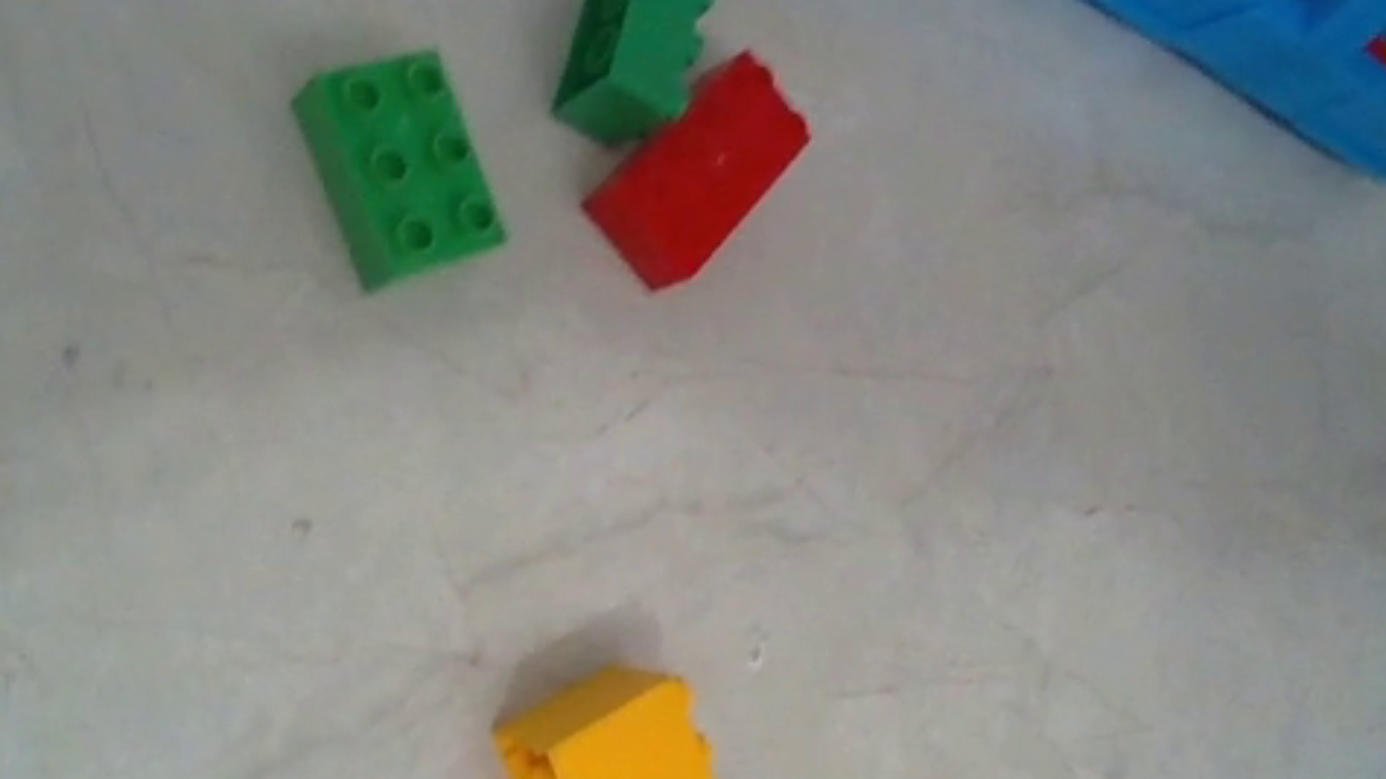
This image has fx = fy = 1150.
Is the width of the green brick located at (404, 167) small enough for fingers that open to 2 centimeters?
no
With the green brick located at (404, 167) as the goal, is the required motion of the loose red brick located at (698, 170) to the left or to the right in the image?
left
Is the loose red brick located at (698, 170) skinnier than 5 centimeters?
yes
